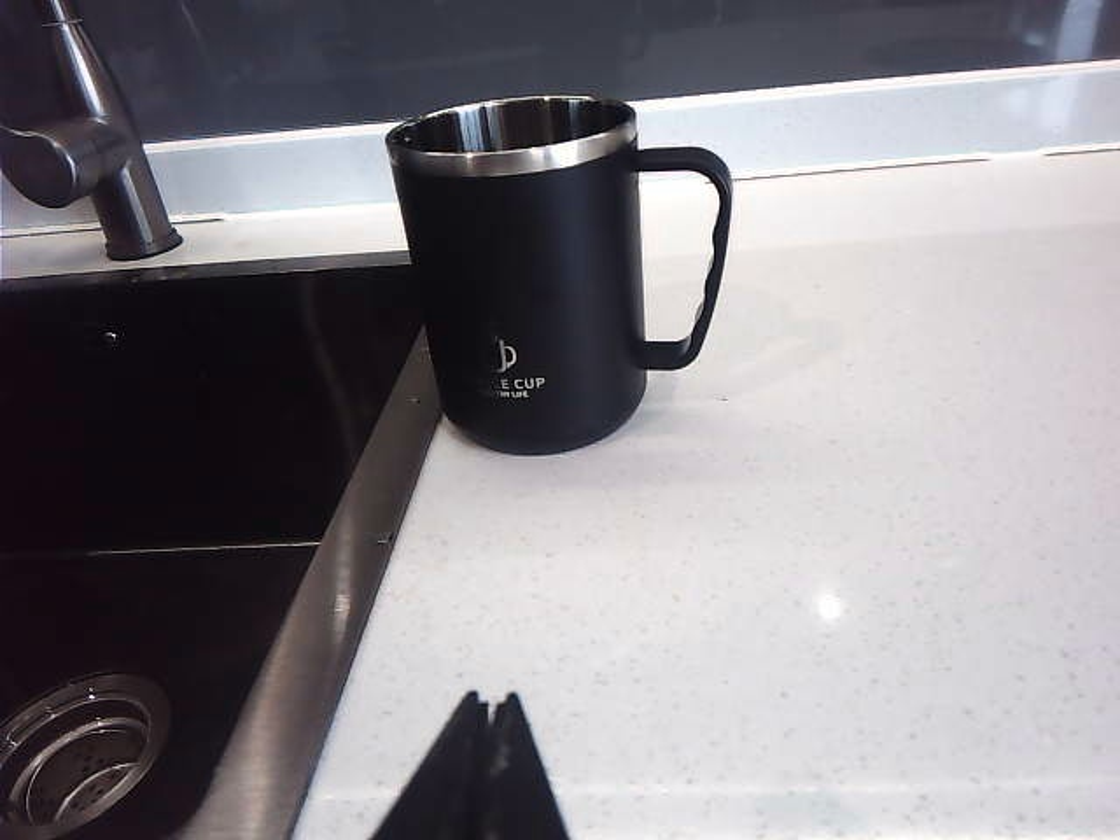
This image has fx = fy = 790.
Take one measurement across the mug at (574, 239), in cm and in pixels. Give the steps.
Real size ≈ 12.8 cm
Edge pixels: (545, 97), (615, 429)
Size in the image = √((615 - 545)² + (429 - 97)²) = 339 px
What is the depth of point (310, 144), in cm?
56.8
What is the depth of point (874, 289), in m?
0.395
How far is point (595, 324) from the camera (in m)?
0.272
